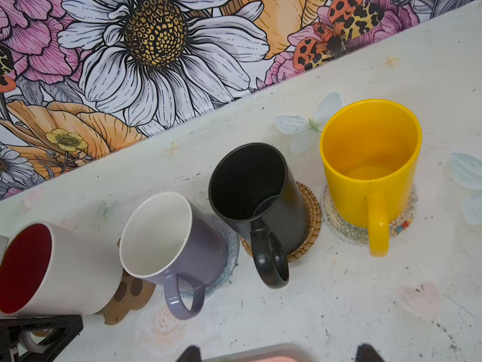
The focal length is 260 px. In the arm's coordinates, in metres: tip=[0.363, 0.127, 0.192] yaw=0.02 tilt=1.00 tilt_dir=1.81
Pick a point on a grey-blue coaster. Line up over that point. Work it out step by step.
Grey-blue coaster: at (231, 262)
Spot straight below the gripper: (338, 360)
Offset right in the picture ≈ -0.120 m
Offset up in the picture ≈ 0.101 m
Picture right, in the arm's axes = (cos(yaw), sin(yaw)) = (cos(0.02), sin(0.02)) = (1.000, 0.020)
Picture up, in the arm's axes = (-sin(yaw), cos(yaw)) = (-0.020, 1.000)
Move = offset right × picture right + offset up × picture up = -0.120 × (1.000, 0.020) + 0.101 × (-0.020, 1.000) = (-0.122, 0.099) m
Target = tip + move = (0.363, 0.127) + (-0.122, 0.099) = (0.241, 0.226) m
Distance to move = √((-0.122)² + 0.099²) = 0.157 m
Lined up before moving (within 0.02 m)? 0.157 ≥ 0.02, so no
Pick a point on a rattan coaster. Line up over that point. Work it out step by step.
Rattan coaster: at (314, 220)
Spot straight below the gripper: (338, 360)
Offset right in the picture ≈ -0.012 m
Offset up in the picture ≈ 0.137 m
Picture right, in the arm's axes = (cos(yaw), sin(yaw)) = (cos(0.02), sin(0.02)) = (1.000, 0.020)
Picture up, in the arm's axes = (-sin(yaw), cos(yaw)) = (-0.020, 1.000)
Move = offset right × picture right + offset up × picture up = -0.012 × (1.000, 0.020) + 0.137 × (-0.020, 1.000) = (-0.015, 0.137) m
Target = tip + move = (0.363, 0.127) + (-0.015, 0.137) = (0.348, 0.264) m
Distance to move = √((-0.015)² + 0.137²) = 0.138 m
Lined up before moving (within 0.02 m)? 0.138 ≥ 0.02, so no
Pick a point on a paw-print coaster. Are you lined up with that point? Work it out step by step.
Paw-print coaster: at (128, 298)
Spot straight below the gripper: (338, 360)
Offset right in the picture ≈ -0.269 m
Offset up in the picture ≈ 0.070 m
Picture right, in the arm's axes = (cos(yaw), sin(yaw)) = (cos(0.02), sin(0.02)) = (1.000, 0.020)
Picture up, in the arm's axes = (-sin(yaw), cos(yaw)) = (-0.020, 1.000)
Move = offset right × picture right + offset up × picture up = -0.269 × (1.000, 0.020) + 0.070 × (-0.020, 1.000) = (-0.270, 0.065) m
Target = tip + move = (0.363, 0.127) + (-0.270, 0.065) = (0.093, 0.192) m
Distance to move = √((-0.270)² + 0.065²) = 0.278 m
Lined up (within 0.02 m)? 0.278 ≥ 0.02, so no
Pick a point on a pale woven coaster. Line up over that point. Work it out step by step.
Pale woven coaster: at (403, 221)
Spot straight below the gripper: (338, 360)
Offset right in the picture ≈ 0.082 m
Offset up in the picture ≈ 0.121 m
Picture right, in the arm's axes = (cos(yaw), sin(yaw)) = (cos(0.02), sin(0.02)) = (1.000, 0.020)
Picture up, in the arm's axes = (-sin(yaw), cos(yaw)) = (-0.020, 1.000)
Move = offset right × picture right + offset up × picture up = 0.082 × (1.000, 0.020) + 0.121 × (-0.020, 1.000) = (0.080, 0.123) m
Target = tip + move = (0.363, 0.127) + (0.080, 0.123) = (0.443, 0.250) m
Distance to move = √(0.080² + 0.123²) = 0.147 m
Lined up before moving (within 0.02 m)? 0.147 ≥ 0.02, so no
